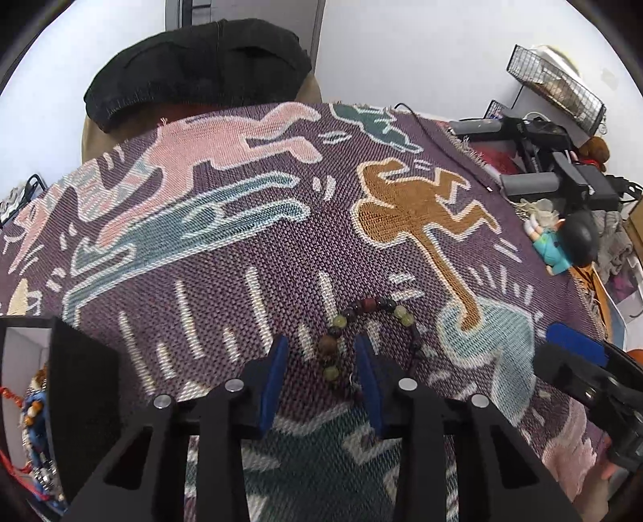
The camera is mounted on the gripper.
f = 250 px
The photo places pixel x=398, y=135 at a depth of 28.8cm.
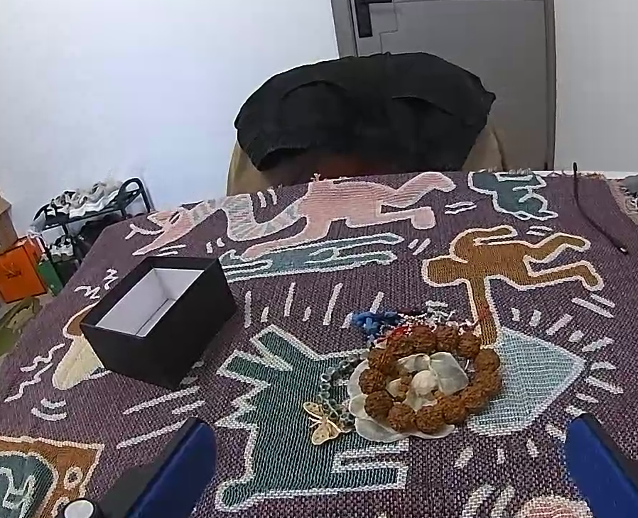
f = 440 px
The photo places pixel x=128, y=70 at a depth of 172.5cm.
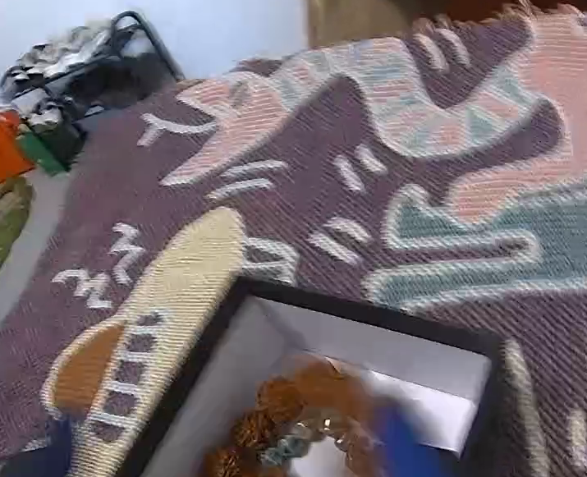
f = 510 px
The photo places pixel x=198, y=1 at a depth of 159.0cm.
